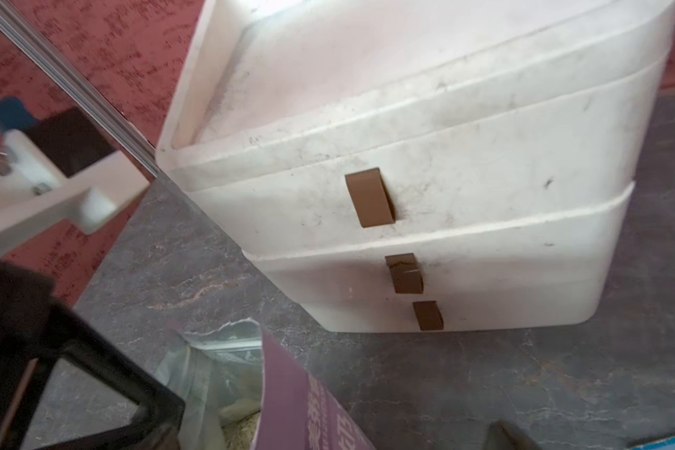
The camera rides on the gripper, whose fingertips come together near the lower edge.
How far forward until the jaws are level with the white foam drawer box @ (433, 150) (inches)?

4.5 inches

From the wrist camera, does the white foam drawer box show up left or right of the gripper?

right

On the wrist camera, does the arm need to shift up or down to be pointed dead at the white foam drawer box?

up

